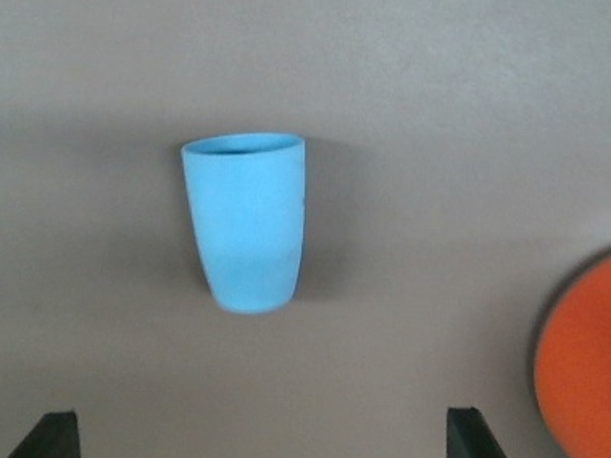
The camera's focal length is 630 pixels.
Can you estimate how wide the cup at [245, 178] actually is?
69 millimeters
